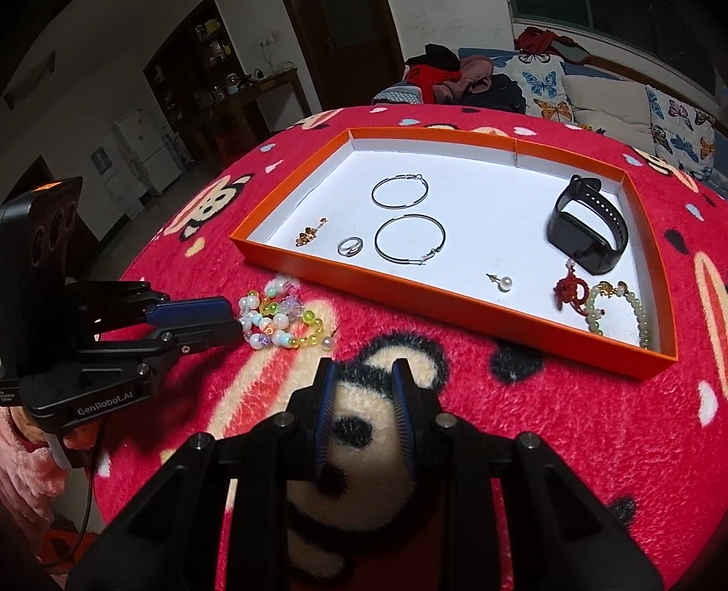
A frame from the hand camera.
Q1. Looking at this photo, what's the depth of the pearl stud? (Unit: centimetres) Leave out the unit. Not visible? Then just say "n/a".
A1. 14.9

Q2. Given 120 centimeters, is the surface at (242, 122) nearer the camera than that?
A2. No.

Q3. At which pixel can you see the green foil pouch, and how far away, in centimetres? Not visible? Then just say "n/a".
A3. n/a

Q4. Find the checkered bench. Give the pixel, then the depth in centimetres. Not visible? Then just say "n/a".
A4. n/a

